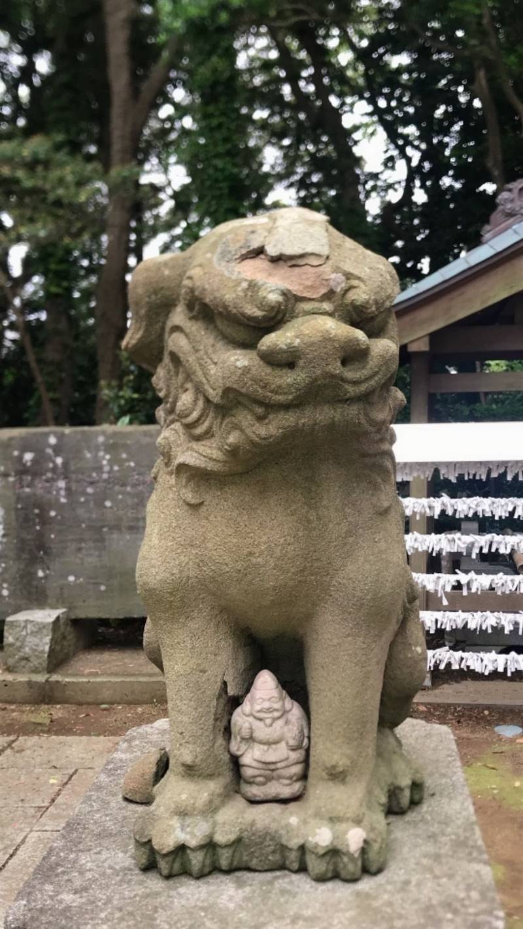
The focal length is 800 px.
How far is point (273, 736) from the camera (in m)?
1.781
